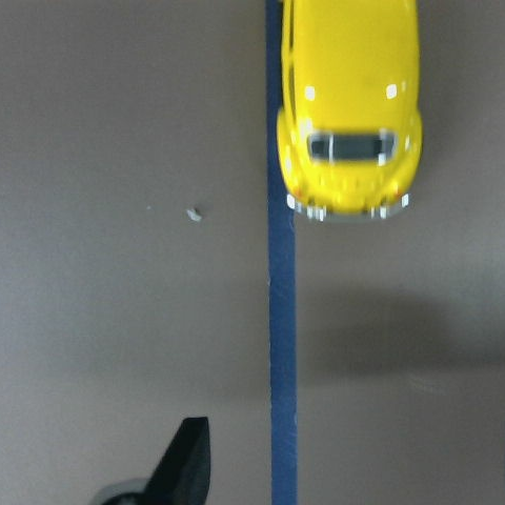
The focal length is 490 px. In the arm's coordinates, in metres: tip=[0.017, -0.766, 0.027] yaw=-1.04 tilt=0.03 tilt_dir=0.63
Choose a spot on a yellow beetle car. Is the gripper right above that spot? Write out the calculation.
Yellow beetle car: pixel (348, 120)
Where the gripper would land: (350, 397)
Gap right in the picture ≈ -0.002 m
Gap up in the picture ≈ 0.096 m
Picture right, in the arm's axes = (cos(yaw), sin(yaw)) = (cos(-1.04), sin(-1.04)) = (0.506, -0.862)
Picture up, in the arm's axes = (-sin(yaw), cos(yaw)) = (0.862, 0.506)
Move = gap right × picture right + gap up × picture up = -0.002 × (0.506, -0.862) + 0.096 × (0.862, 0.506) = (0.082, 0.050) m
Target = tip + move = (0.017, -0.766) + (0.082, 0.050) = (0.099, -0.716) m
Distance to move = √(0.082² + 0.050²) = 0.096 m
Lined up (within 0.02 m)? 0.096 ≥ 0.02, so no
